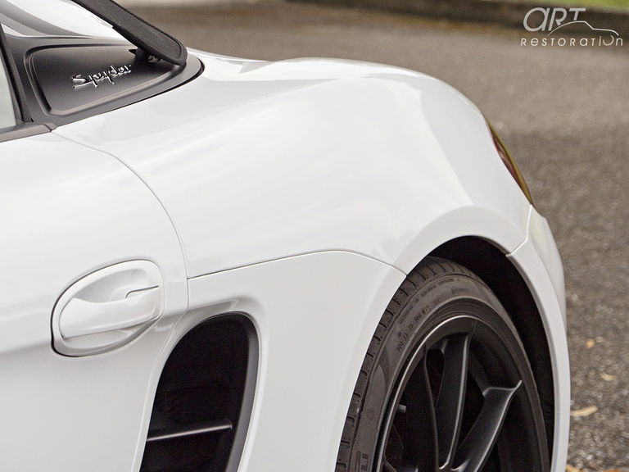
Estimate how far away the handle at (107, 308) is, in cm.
394.0
